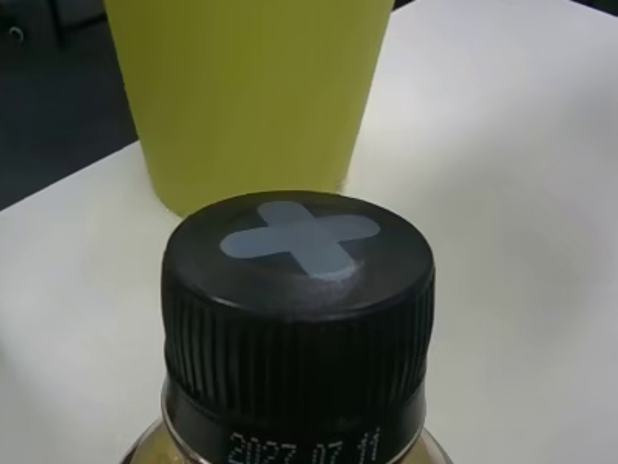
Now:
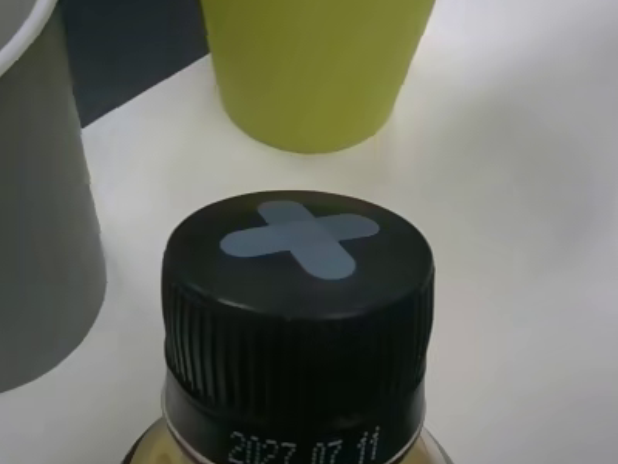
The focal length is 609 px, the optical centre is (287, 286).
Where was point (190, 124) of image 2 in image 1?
[118, 208]
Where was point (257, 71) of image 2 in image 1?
[184, 141]
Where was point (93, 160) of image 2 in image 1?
[0, 249]
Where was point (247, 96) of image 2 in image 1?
[178, 172]
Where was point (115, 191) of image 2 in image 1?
[21, 282]
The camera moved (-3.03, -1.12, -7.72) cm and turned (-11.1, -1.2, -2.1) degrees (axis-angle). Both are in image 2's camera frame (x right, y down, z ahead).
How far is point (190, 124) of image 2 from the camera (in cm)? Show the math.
In image 1: (118, 208)
Lens distortion: small
Without the rotation = (118, 208) rotated by (11.1, 1.2, 2.1) degrees = (130, 78)
Disparity in x = 130 - 190 = -60 px
Pixels from centre = 130 - 287 = -157 px
Depth = (focal length · move right - pixels from centre · move ahead) / disparity = (609 · (-3.03) - (-157) · (-7.72)) / (-60) = (-1845.27 - 1212.04) / (-60) = -3057.31 / (-60) = 51.0 cm
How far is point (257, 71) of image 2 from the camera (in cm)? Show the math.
In image 1: (184, 141)
Lens distortion: small
Without the rotation = (184, 141) rotated by (11.1, 1.2, 2.1) degrees = (198, 6)
Disparity in y = 6 - 71 = -65 px
Pixels from centre = 6 - 286 = -280 px
Depth = (focal length · move down - pixels from centre · move ahead) / disparity = (609 · (-1.12) - (-280) · (-7.72)) / (-65) = (-682.08 - 2161.6) / (-65) = -2843.68 / (-65) = 43.7 cm
